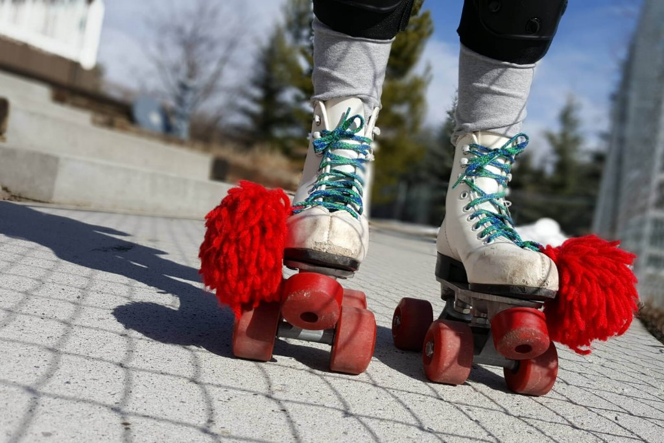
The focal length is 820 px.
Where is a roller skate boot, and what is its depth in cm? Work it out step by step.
Position in the image: (323, 247)
Endpoints: (307, 338), (349, 98)
Size in the image = sqrt((349 - 307)^2 + (338 - 98)^2) = 244 px
Real size: about 26.7 cm
Depth = focal length * real size / size in the image = 820 * 26.7 / 244 = 89.7 cm
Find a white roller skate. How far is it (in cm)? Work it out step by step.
Position in the image: (483, 280)
Endpoints: (481, 133), (486, 364)
Size in the image = sqrt((486 - 481)^2 + (364 - 133)^2) = 231 px
Real size: about 26.9 cm
Depth = focal length * real size / size in the image = 820 * 26.9 / 231 = 95.5 cm
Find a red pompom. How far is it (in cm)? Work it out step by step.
Position in the image: (245, 246)
Endpoints: (236, 315), (255, 184)
Size in the image = sqrt((255 - 236)^2 + (315 - 184)^2) = 132 px
Real size: about 13.9 cm
Depth = focal length * real size / size in the image = 820 * 13.9 / 132 = 86.3 cm
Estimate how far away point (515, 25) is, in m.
0.959
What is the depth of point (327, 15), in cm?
96.2
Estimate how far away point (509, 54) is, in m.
0.981
